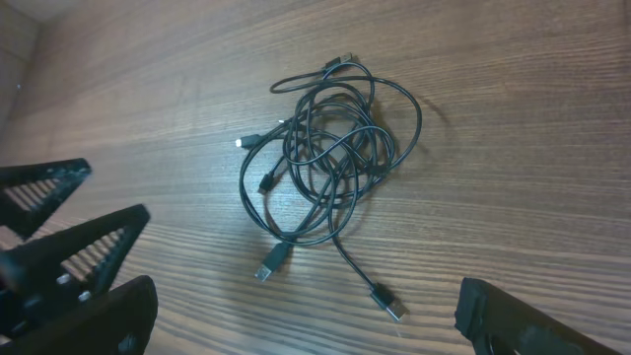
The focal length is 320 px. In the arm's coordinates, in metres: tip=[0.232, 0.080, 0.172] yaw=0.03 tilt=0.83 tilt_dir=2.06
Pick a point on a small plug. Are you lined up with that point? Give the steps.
Small plug: at (382, 295)
Going straight down, the gripper lands at: (415, 282)
Gap right in the picture ≈ -0.027 m
Gap up in the picture ≈ -0.010 m
Picture right, in the arm's axes = (cos(yaw), sin(yaw)) = (cos(0.03), sin(0.03)) = (1.000, 0.030)
Picture up, in the arm's axes = (-sin(yaw), cos(yaw)) = (-0.030, 1.000)
Move = gap right * picture right + gap up * picture up = -0.027 * (1.000, 0.030) + (-0.010) * (-0.030, 1.000) = (-0.027, -0.011) m
New position = tip + move = (0.232, 0.080) + (-0.027, -0.011) = (0.205, 0.069) m
Length of the move = sqrt((-0.027)^2 + (-0.011)^2) = 0.029 m
Lined up (within 0.02 m)? 0.029 >= 0.02, so no
